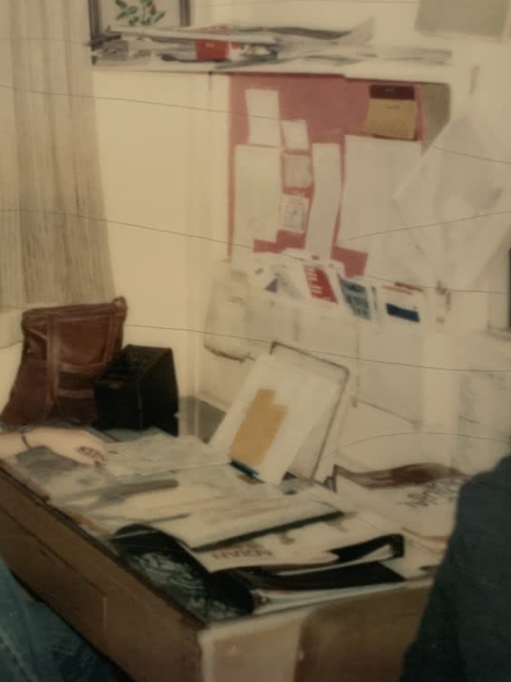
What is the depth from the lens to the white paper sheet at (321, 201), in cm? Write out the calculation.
Opposite edges: (329, 142), (321, 260)
True size across the line of sight ~ 21.4 cm
Apparent size = sqrt((329 - 321)**2 + (260 - 142)**2) = 118 px
Focal length ~ 1070 px
Depth = focal length * true size / apparent size = 1070 * 21.4 / 118 = 194.1 cm
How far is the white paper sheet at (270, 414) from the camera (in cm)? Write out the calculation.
Opposite edges: (309, 354), (263, 482)
True size across the line of sight ~ 25.4 cm
Apparent size = sqrt((309 - 263)**2 + (482 - 354)**2) = 136 px
Depth = focal length * true size / apparent size = 1070 * 25.4 / 136 = 199.8 cm
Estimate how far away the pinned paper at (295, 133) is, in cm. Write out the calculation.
Opposite edges: (295, 120), (295, 150)
True size across the line of sight ~ 5.6 cm
Apparent size = 150 - 120 = 30 px
Depth = focal length * true size / apparent size = 1070 * 5.6 / 30 = 199.7 cm
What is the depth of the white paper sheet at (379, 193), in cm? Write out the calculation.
Opposite edges: (381, 139), (368, 253)
True size across the line of sight ~ 19.8 cm
Apparent size = sqrt((381 - 368)**2 + (253 - 139)**2) = 115 px
Depth = focal length * true size / apparent size = 1070 * 19.8 / 115 = 184.2 cm
